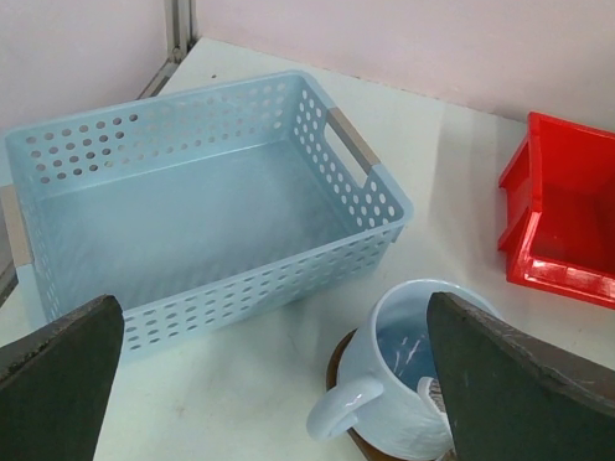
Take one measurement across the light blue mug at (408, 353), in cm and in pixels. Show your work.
Actual size ≈ 11.8 cm
Edges: (375, 446), (434, 281)
Size in pixels = √((434 − 375)² + (446 − 281)²) = 175 px
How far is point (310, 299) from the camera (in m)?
0.47
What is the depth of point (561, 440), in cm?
7.9
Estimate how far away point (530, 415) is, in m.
0.09
